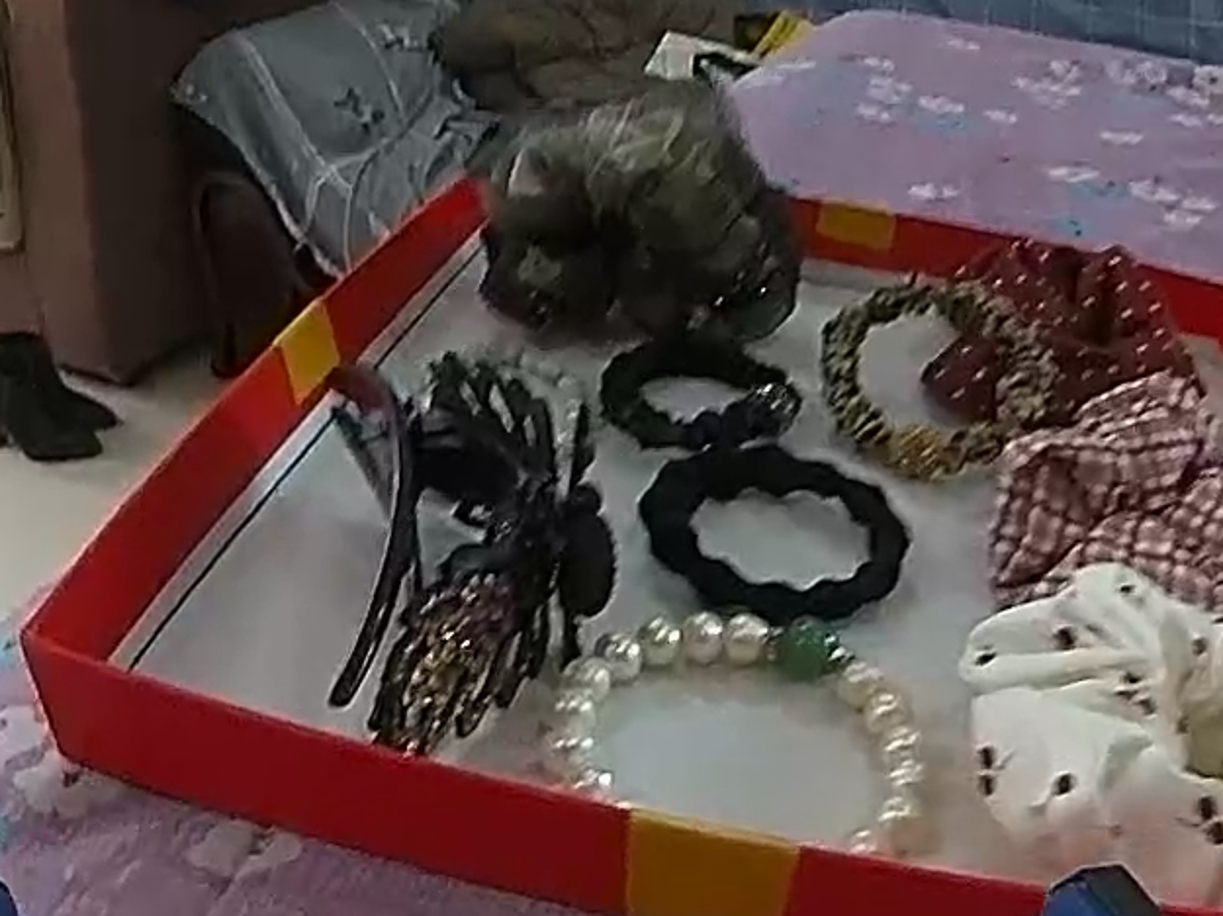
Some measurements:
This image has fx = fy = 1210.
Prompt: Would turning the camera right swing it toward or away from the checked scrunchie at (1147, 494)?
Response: toward

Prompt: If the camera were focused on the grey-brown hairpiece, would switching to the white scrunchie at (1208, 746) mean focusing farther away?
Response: no

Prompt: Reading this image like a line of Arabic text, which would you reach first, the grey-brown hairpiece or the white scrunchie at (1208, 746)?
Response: the white scrunchie

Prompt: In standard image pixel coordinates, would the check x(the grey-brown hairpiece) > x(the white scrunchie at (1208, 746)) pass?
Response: no

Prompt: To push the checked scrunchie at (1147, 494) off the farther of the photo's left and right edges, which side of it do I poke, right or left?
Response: right

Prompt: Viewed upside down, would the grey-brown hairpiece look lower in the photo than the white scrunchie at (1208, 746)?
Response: yes

